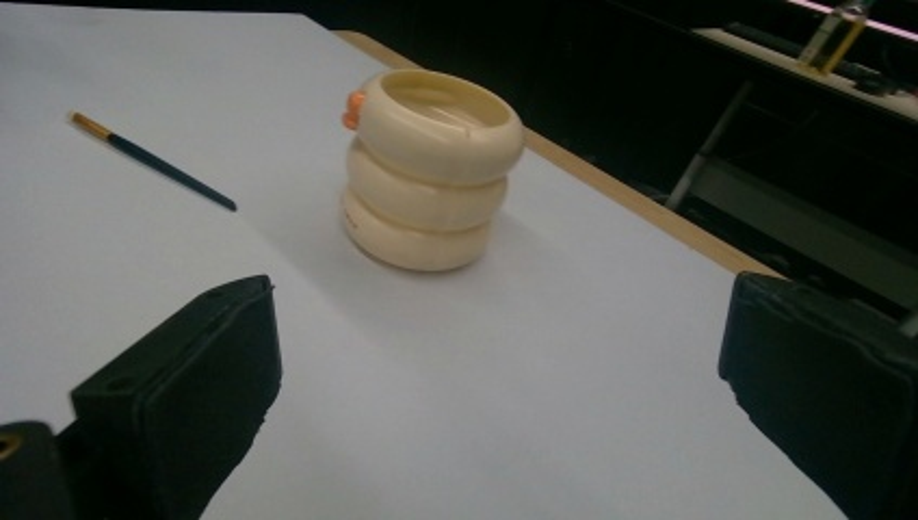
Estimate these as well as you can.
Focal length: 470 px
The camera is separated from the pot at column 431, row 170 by 25.1 centimetres.
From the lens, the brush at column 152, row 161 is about 31.0 centimetres away.
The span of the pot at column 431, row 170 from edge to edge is 9.6 centimetres.
